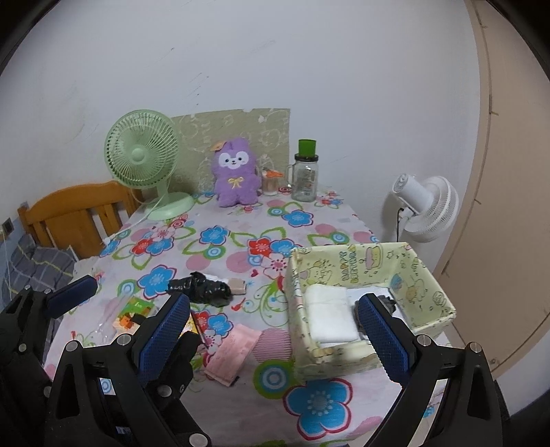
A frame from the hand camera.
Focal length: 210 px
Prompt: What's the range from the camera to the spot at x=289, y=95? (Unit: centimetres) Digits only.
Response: 58.7

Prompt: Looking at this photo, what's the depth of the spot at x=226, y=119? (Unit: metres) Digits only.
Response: 0.609

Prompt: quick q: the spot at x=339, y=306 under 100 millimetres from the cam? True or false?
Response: False.

